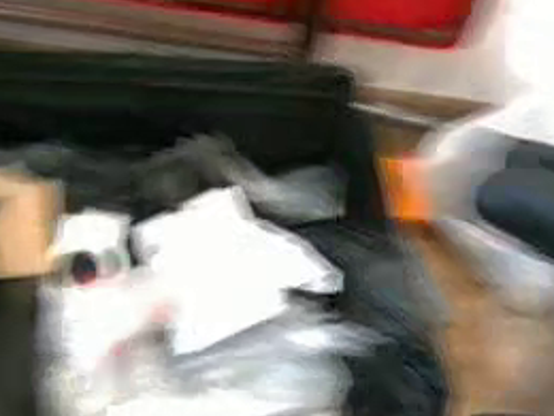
3D distance between the surface at (x=533, y=184) and the surface at (x=167, y=163)	64.2 centimeters
the surface at (x=241, y=282) distance from viewpoint	81.4 centimeters
the surface at (x=533, y=184) z-depth	25.8 centimeters
dist the surface at (x=118, y=385) to the surface at (x=145, y=289)	9.7 centimeters
the surface at (x=241, y=282) to the surface at (x=122, y=237) straight line	13.2 centimeters
the surface at (x=122, y=237) depth (from camera)	86.6 centimeters
depth of the surface at (x=145, y=289)	81.1 centimeters
depth reading for the surface at (x=118, y=385)	75.4 centimeters
